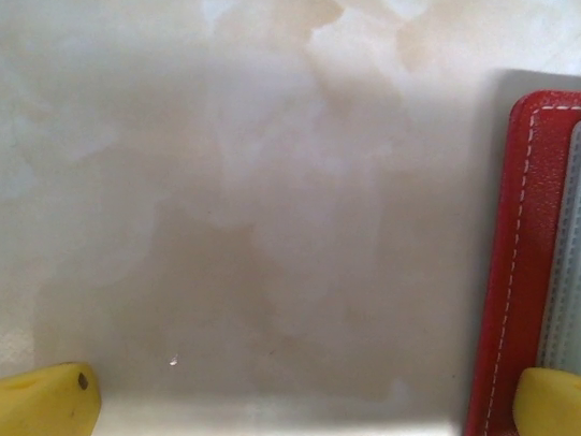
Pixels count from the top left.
How far apart are the surface at (273, 89) and the surface at (526, 82) in real space, point to point in centimeters?
Answer: Just about 5.2 centimeters.
Q: distance between the surface at (188, 358) and the surface at (61, 339) in centimeters?
Answer: The distance is about 2.8 centimeters.
Q: distance between the surface at (101, 237) and the surface at (158, 294) in centimeters?
Answer: About 1.7 centimeters.
How far back from the lens is the surface at (101, 237) in centimeters?
Answer: The surface at (101, 237) sits about 8.9 centimeters away.
Checking: how far is the surface at (493, 43) from my camera right now in centimeters?
Answer: Approximately 8.4 centimeters.
What's the depth to the surface at (526, 82) in centimeters?
Answer: Close to 8.5 centimeters.
Checking: how far is the surface at (158, 294) from my camera right now in centimeters?
Answer: I'd estimate 9.1 centimeters.
